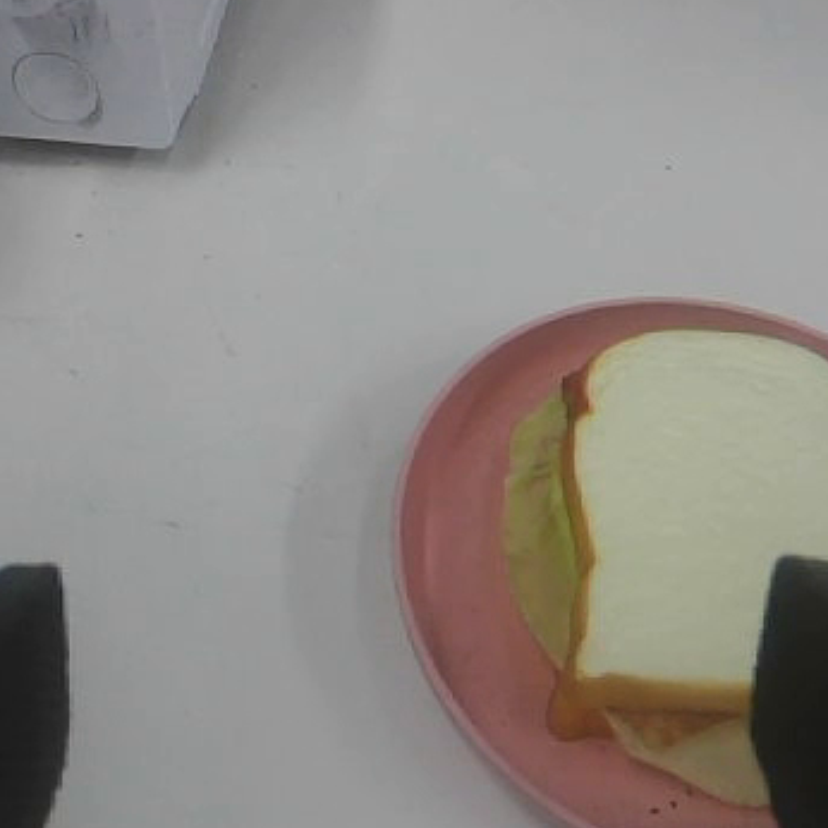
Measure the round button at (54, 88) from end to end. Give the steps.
True span ≈ 3.5 cm
Endpoints: (15, 88), (96, 88)
Span in the image = 96 - 15 = 81 px
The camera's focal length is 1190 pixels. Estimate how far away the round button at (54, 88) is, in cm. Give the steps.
Distance from the camera = focal length * true span / span in the image = 1190 * 3.5 / 81 = 51.4 cm
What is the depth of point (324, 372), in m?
0.460
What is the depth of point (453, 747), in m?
0.361
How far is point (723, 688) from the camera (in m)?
0.324
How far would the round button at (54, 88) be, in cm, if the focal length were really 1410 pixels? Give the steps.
Distance from the camera = focal length * true span / span in the image = 1410 * 3.5 / 81 = 60.9 cm
